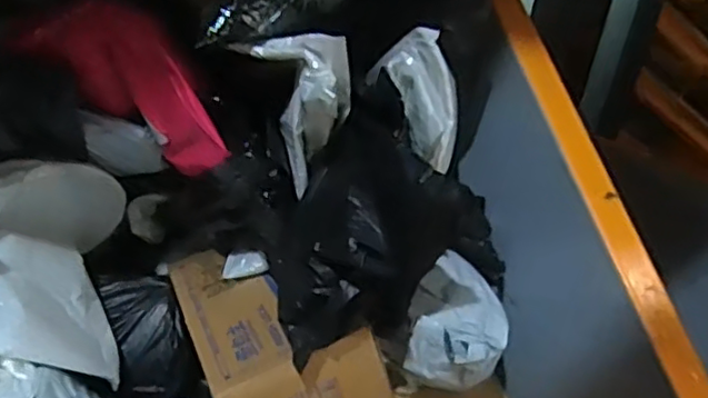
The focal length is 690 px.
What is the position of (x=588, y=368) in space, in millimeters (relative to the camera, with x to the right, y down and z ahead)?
(233, 175, 748)

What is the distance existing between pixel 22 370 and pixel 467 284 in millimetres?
434

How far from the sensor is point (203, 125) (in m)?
0.602

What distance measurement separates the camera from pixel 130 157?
68.2cm

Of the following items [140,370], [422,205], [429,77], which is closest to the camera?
[422,205]

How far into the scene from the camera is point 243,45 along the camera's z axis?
1.877 ft

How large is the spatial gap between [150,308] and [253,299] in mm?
143

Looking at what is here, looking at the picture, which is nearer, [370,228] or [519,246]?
[370,228]

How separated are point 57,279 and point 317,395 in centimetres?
31.4

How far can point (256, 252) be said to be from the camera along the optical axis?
2.496ft

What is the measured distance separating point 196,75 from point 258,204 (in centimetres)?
13.5

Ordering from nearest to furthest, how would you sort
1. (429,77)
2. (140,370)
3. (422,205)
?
(422,205) < (429,77) < (140,370)

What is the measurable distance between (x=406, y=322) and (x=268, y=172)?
0.189 m

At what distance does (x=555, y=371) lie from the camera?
0.766 m

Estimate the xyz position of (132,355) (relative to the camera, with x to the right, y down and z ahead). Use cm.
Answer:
(-25.1, 17.7, 74.5)

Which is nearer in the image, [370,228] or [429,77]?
[370,228]

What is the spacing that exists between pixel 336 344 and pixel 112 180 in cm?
31.8

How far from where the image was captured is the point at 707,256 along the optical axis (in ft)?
4.657

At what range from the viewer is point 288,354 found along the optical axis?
2.036 ft

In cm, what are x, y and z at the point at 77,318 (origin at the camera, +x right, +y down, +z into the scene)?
(-29.9, 12.8, 70.1)

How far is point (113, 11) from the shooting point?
59.3 centimetres

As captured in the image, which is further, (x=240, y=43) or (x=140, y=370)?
(x=140, y=370)

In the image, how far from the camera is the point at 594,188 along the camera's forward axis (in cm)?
67.8
